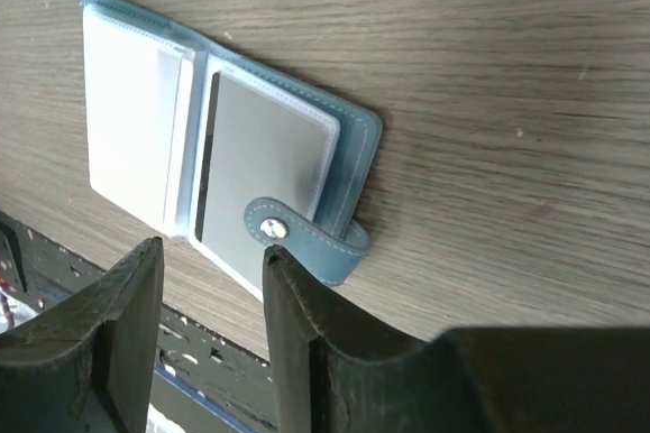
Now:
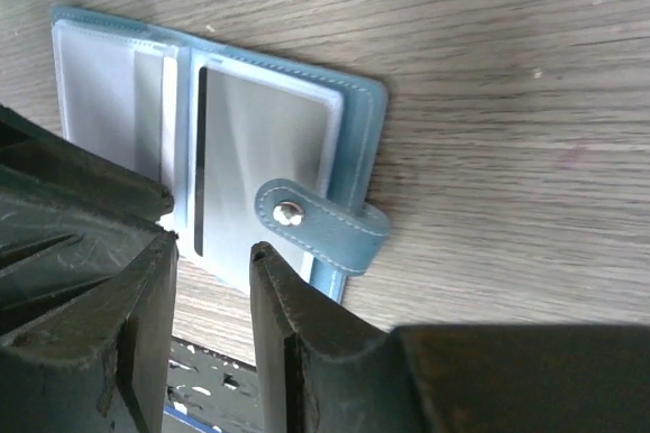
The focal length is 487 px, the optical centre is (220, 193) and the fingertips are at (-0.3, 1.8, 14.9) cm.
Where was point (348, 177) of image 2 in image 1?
[338, 196]
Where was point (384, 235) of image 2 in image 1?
[362, 254]
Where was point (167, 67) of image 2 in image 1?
[184, 70]
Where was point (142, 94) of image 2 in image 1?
[158, 90]
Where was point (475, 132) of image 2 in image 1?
[457, 175]
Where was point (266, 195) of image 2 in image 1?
[255, 210]
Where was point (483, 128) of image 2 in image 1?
[465, 172]
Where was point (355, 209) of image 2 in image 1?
[341, 225]
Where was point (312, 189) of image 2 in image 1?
[303, 205]
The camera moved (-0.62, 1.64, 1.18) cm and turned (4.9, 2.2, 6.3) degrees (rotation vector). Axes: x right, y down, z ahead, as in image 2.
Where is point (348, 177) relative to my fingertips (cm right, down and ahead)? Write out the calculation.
In image 1: (338, 196)
Lens distortion: small
Corrected for the turn = (338, 196) rotated by (-4.9, -2.2, -6.3) degrees = (321, 226)
Disparity in y = 226 - 177 = 49 px
Pixels from centre = 226 - 193 = 33 px
Depth = (focal length * move down - pixels from centre * move ahead) / disparity = (487 * 1.64 - 33 * 1.18) / 49 = (798.68 - 38.94) / 49 = 759.74 / 49 = 15.5 cm
Right of the camera = (x - centre x) * depth / focal length = (348 - 220) * 15.5 / 487 = 4.1 cm
Down from the camera = (y - centre y) * depth / focal length = (177 - 193) * 15.5 / 487 = -0.5 cm
From the fingertips = (right, down, depth) - fingertips = (4.1, -0.5, 15.5) - (-0.3, 1.8, 14.9) = (4.4, -2.3, 0.6) cm
Between the fingers? no
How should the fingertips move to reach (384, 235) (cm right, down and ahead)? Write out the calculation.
In image 1: (362, 254)
Lens distortion: small
Corrected for the turn = (362, 254) rotated by (-4.9, -2.2, -6.3) degrees = (352, 281)
Disparity in y = 281 - 235 = 46 px
Pixels from centre = 281 - 193 = 88 px
Depth = (focal length * move down - pixels from centre * move ahead) / disparity = (487 * 1.64 - 88 * 1.18) / 46 = (798.68 - 103.84) / 46 = 694.84 / 46 = 15.1 cm
Right of the camera = (x - centre x) * depth / focal length = (384 - 220) * 15.1 / 487 = 5.1 cm
Down from the camera = (y - centre y) * depth / focal length = (235 - 193) * 15.1 / 487 = 1.3 cm
From the fingertips = (right, down, depth) - fingertips = (5.1, 1.3, 15.1) - (-0.3, 1.8, 14.9) = (5.4, -0.5, 0.2) cm
Between the fingers? no
